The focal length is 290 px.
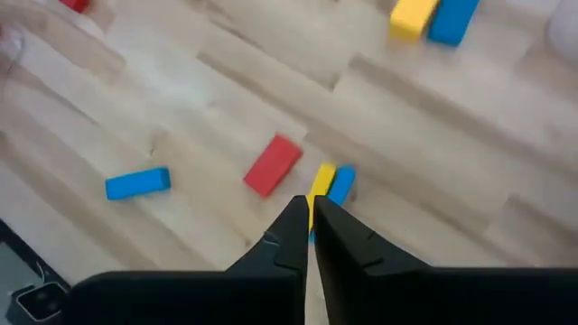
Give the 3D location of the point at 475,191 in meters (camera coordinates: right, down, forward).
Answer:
(0.167, 0.028, 0.260)

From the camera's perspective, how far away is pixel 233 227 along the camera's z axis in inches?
12.36

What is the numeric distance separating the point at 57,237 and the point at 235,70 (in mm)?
313

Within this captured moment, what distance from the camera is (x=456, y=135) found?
265 mm

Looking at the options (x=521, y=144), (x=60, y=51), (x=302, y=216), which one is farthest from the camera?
(x=60, y=51)

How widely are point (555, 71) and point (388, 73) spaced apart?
0.447ft

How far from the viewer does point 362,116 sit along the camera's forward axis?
28.6 centimetres

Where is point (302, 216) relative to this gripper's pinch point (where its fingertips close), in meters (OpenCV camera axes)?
(-0.007, -0.002, -0.023)

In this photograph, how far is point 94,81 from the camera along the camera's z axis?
365mm

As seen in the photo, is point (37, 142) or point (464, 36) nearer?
point (464, 36)

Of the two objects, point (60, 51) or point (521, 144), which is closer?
point (521, 144)

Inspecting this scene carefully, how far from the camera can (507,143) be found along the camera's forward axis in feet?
0.836

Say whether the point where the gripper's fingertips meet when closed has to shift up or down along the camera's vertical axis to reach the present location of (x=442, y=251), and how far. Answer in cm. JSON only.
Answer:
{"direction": "down", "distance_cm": 6.4}

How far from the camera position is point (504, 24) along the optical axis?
0.847ft

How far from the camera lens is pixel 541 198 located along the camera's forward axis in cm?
24.7

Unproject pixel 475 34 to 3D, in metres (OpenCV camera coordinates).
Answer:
(0.170, -0.114, 0.264)

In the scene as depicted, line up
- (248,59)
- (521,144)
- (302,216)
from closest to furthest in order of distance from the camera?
(302,216) → (521,144) → (248,59)

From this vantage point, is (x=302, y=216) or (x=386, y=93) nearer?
(x=302, y=216)

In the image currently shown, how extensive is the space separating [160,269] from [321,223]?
0.308 m

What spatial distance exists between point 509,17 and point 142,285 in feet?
1.116

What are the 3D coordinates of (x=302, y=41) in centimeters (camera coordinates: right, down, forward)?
(1.5, -12.3, 30.2)

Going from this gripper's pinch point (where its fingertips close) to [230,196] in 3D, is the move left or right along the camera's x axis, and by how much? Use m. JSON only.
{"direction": "left", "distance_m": 0.073}

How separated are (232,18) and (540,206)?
0.347m

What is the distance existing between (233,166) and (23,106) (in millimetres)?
320

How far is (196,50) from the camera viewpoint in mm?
332

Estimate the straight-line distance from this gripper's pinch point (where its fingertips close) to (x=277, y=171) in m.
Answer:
0.182

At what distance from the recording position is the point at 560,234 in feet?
0.798
